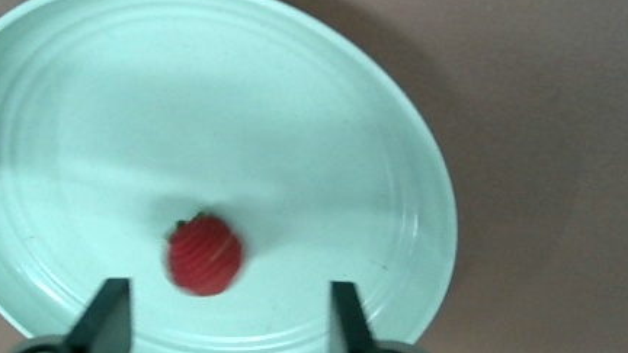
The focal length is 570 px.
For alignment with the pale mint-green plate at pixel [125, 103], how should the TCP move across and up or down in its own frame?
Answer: 42 millimeters to the left / 63 millimeters up
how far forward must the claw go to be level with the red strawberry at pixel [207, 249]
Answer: Around 61 millimeters
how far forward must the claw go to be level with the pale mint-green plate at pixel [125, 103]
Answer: Around 55 millimeters
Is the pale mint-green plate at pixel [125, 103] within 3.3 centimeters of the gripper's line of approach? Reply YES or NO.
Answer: NO
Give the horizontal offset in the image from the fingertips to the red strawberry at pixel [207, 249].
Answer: 13 millimeters to the left
